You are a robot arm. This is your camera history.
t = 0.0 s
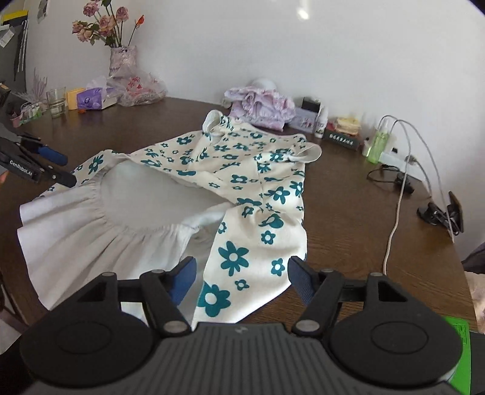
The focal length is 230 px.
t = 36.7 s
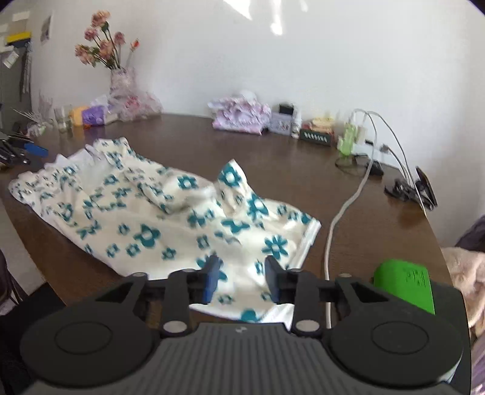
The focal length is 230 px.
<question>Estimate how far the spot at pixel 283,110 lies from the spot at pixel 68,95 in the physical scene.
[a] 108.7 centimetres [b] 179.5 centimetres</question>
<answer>b</answer>
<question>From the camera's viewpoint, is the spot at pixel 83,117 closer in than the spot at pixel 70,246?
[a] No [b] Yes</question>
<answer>a</answer>
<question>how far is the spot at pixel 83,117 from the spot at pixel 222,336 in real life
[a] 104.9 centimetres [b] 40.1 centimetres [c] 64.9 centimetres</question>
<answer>a</answer>
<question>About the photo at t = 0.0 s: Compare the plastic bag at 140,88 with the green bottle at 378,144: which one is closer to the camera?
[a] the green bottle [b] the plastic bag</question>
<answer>a</answer>
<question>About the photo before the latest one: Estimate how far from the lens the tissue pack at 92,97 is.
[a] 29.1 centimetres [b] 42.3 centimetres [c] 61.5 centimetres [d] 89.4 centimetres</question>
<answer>c</answer>
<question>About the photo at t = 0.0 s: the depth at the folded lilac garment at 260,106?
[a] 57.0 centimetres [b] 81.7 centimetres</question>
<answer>a</answer>
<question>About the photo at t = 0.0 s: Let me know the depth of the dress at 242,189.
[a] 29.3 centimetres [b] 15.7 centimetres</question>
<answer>a</answer>
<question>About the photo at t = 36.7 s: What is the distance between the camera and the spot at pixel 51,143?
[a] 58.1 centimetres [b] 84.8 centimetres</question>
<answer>a</answer>
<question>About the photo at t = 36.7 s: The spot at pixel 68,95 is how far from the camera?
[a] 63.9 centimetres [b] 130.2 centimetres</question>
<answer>b</answer>
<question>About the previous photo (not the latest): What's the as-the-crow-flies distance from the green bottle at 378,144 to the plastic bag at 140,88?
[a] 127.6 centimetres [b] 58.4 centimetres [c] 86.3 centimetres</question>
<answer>c</answer>
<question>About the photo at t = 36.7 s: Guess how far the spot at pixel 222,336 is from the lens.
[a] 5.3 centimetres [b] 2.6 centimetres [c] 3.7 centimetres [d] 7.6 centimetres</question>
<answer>a</answer>
